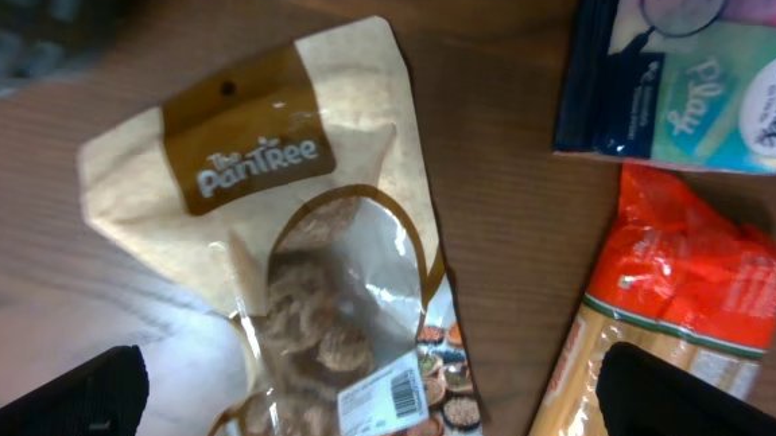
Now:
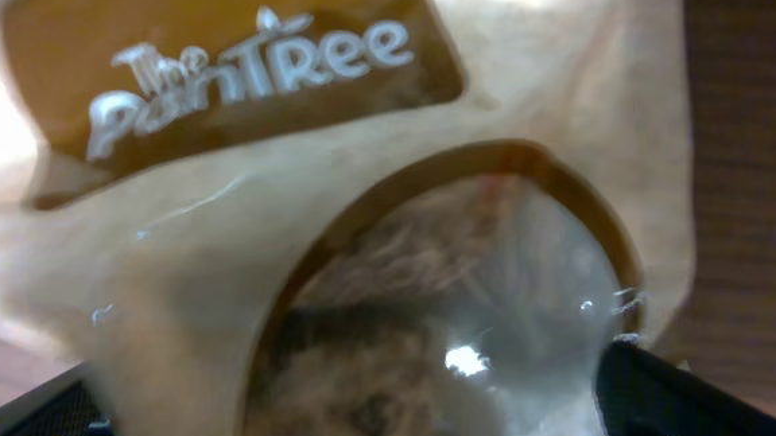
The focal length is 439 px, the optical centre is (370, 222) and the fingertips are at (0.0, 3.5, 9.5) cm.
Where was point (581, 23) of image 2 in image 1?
[381, 137]
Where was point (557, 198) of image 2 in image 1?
[377, 203]
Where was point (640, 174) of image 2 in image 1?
[410, 192]
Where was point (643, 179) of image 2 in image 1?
[411, 194]
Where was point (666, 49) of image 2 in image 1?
[413, 145]
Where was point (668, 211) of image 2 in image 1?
[423, 206]
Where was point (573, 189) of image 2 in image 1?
[384, 199]
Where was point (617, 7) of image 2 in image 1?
[396, 130]
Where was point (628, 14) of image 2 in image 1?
[400, 132]
